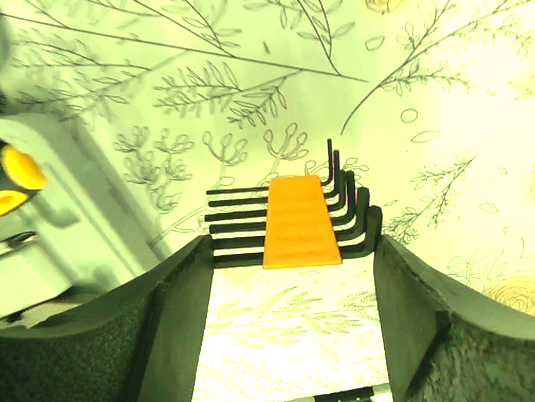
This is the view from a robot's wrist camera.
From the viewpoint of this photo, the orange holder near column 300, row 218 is 132 millimeters away.
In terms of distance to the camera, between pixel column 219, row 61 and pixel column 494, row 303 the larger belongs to pixel column 219, row 61.
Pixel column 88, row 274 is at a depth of 179 millimeters.
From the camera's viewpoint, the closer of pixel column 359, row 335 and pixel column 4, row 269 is pixel column 4, row 269.
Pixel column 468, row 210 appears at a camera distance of 171 millimeters.
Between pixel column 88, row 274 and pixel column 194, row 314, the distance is 79 millimeters.
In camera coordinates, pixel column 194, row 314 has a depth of 122 millimeters.
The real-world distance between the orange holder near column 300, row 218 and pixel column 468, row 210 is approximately 85 millimeters.
